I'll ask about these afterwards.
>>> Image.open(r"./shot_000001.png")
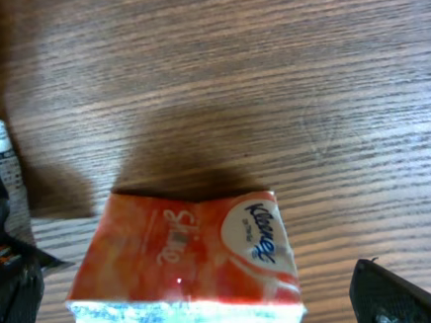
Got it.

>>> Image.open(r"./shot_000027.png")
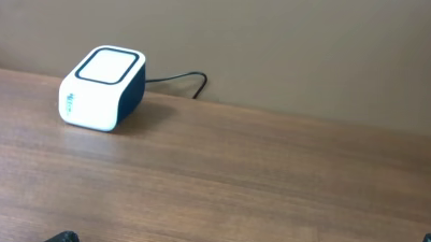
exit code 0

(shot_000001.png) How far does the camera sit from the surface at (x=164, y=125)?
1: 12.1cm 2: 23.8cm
1
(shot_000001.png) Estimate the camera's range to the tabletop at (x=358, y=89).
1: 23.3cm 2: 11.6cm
2
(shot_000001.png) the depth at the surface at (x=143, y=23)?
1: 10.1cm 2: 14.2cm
1
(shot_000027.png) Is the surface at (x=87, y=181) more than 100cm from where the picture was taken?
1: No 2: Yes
1
